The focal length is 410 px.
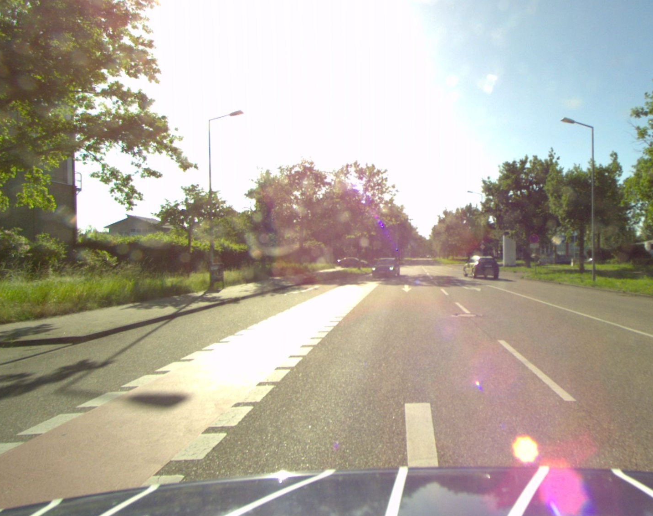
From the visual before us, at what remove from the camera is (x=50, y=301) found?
13656 millimetres

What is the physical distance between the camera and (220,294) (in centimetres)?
1957

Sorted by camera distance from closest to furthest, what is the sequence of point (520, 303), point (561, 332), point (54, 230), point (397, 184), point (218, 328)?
point (561, 332), point (218, 328), point (520, 303), point (54, 230), point (397, 184)

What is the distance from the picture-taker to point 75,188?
28.8 meters

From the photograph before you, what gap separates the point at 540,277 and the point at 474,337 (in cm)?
1988

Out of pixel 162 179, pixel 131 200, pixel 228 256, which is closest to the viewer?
pixel 162 179

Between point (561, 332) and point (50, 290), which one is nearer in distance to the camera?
point (561, 332)

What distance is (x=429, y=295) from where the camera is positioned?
1654 cm

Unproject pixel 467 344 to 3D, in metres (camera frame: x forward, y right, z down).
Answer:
(7.21, 2.62, 1.59)

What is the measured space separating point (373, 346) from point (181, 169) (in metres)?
11.8

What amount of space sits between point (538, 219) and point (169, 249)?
31557 millimetres

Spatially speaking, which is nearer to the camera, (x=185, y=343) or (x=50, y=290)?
(x=185, y=343)

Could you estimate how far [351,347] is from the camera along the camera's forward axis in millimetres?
7712

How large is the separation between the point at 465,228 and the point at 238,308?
61.0m

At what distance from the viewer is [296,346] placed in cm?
815

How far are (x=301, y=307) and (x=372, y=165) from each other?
29.0 meters

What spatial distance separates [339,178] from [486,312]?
31409 millimetres

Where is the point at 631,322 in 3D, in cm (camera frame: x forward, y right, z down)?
(908, 761, 161)

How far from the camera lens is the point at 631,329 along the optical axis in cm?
819

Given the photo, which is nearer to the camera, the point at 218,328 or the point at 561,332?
the point at 561,332

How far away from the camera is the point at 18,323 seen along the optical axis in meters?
12.1

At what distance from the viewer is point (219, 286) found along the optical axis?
71.5 feet

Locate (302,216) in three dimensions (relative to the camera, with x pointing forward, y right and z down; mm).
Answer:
(44009, -1937, -4219)
